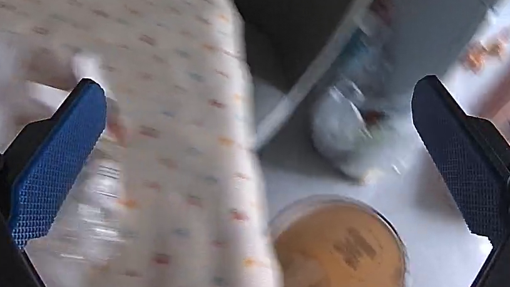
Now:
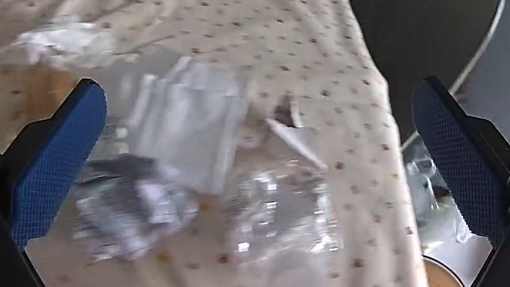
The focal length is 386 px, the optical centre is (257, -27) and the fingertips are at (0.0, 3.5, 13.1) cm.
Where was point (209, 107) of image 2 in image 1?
out of view
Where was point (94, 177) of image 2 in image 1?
out of view
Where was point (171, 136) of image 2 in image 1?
out of view
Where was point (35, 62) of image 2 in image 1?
out of view
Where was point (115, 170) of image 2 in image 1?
out of view
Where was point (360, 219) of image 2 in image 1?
[167, 201]
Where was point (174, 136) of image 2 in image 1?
out of view
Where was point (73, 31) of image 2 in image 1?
out of view
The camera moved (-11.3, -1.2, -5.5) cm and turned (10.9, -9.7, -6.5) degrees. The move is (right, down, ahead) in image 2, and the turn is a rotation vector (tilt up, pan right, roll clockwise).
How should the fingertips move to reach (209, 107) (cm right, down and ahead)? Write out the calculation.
In image 1: out of view, so can't triangulate
Estimated depth ≈ 24.8 cm
Right of the camera ≈ -3.2 cm
Down from the camera ≈ 9.0 cm
From the fingertips = (right, down, depth) - fingertips = (-3.2, 9.0, 24.8) - (0.0, 3.5, 13.1) = (-3.2, 5.5, 11.7) cm
If I closed now, would that point be between the fingertips? no
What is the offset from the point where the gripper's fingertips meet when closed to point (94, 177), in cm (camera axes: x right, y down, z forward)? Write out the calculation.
In image 1: out of view, so can't triangulate
Estimated depth ≈ 17.1 cm
Right of the camera ≈ -8.6 cm
Down from the camera ≈ 10.9 cm
From the fingertips = (right, down, depth) - fingertips = (-8.6, 10.9, 17.1) - (0.0, 3.5, 13.1) = (-8.6, 7.4, 4.0) cm
If I closed now, would that point be between the fingertips? no
